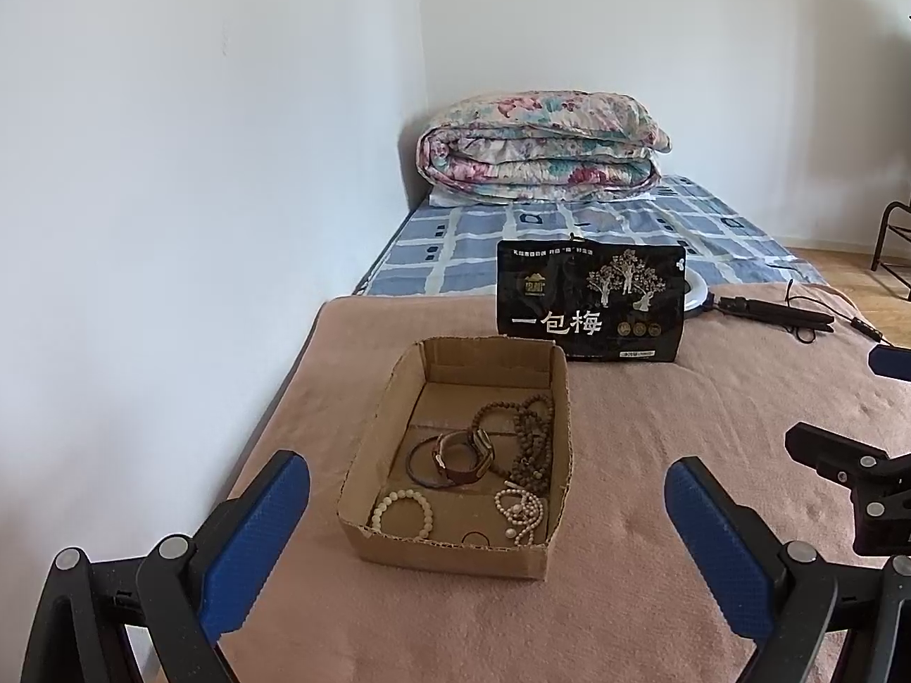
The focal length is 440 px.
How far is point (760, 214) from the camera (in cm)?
164.6
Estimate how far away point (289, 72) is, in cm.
51.8
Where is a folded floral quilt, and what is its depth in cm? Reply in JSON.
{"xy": [538, 147], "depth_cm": 115.5}
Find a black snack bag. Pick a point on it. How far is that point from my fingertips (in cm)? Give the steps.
Where the fingertips would meet: at (481, 447), depth: about 13.1 cm
Black snack bag: at (591, 310), depth: about 52.5 cm
Forward = object depth - fingertip depth = 52.5 - 13.1 = 39.4 cm
Right of the fingertips: about 13.4 cm
Down from the fingertips: about -6.3 cm
Distance = sqrt(forward^2 + right^2 + down^2) = sqrt(39.4^2 + 13.4^2 + (-6.3)^2) = 42.1 cm
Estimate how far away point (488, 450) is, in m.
0.405
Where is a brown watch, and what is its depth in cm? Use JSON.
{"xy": [462, 455], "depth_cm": 42.0}
